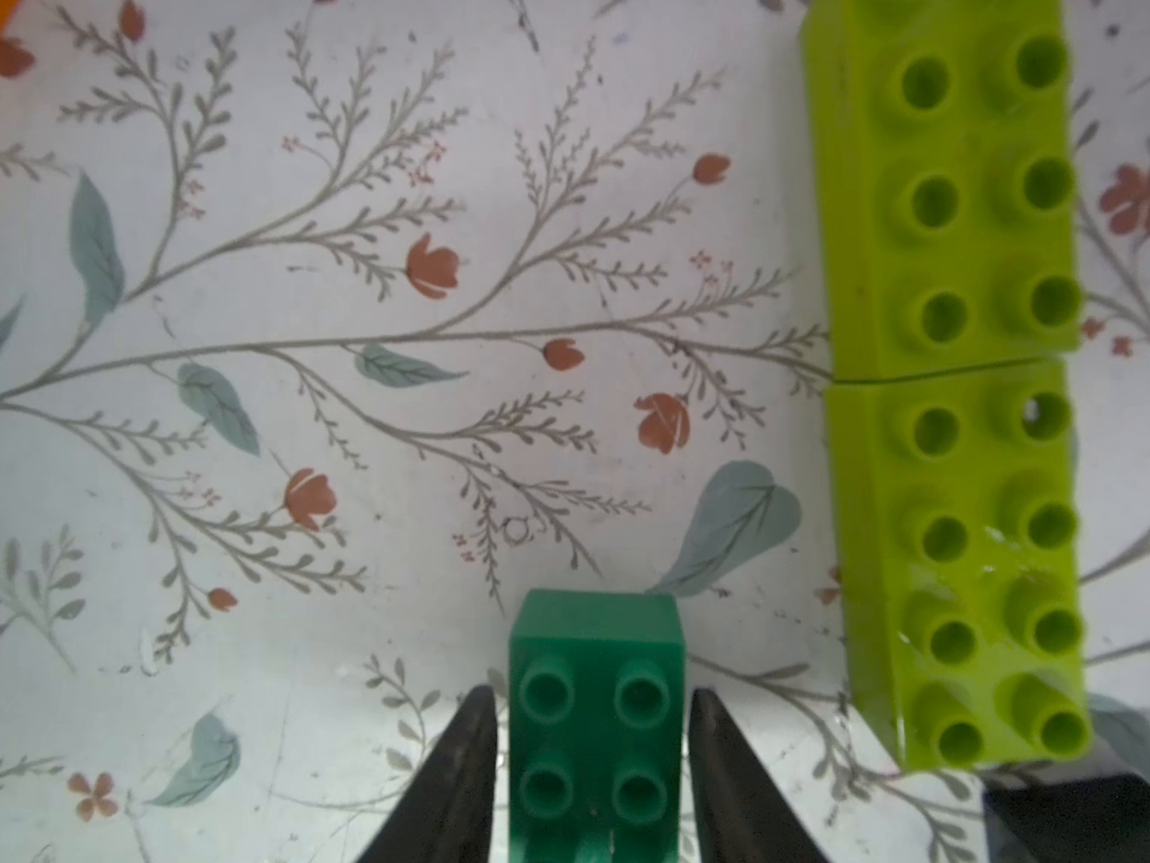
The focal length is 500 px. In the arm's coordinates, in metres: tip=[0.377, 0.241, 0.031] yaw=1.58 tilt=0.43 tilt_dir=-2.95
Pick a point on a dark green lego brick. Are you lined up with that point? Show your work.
Dark green lego brick: pixel (595, 741)
Where the gripper would land: (596, 720)
Error right in the image ≈ 0.000 m
Error up in the image ≈ 0.004 m
Image right, in the arm's axes = (cos(yaw), sin(yaw)) = (cos(1.58), sin(1.58)) = (-0.009, 1.000)
Image up, in the arm's axes = (-sin(yaw), cos(yaw)) = (-1.000, -0.009)
Move = error right * image right + error up * image up = 0.000 * (-0.009, 1.000) + 0.004 * (-1.000, -0.009) = (-0.004, 0.000) m
New position = tip + move = (0.377, 0.241) + (-0.004, 0.000) = (0.373, 0.241) m
Length of the move = sqrt((-0.004)^2 + 0.000^2) = 0.004 m
Lined up (within 0.02 m)? 0.004 < 0.02, so yes
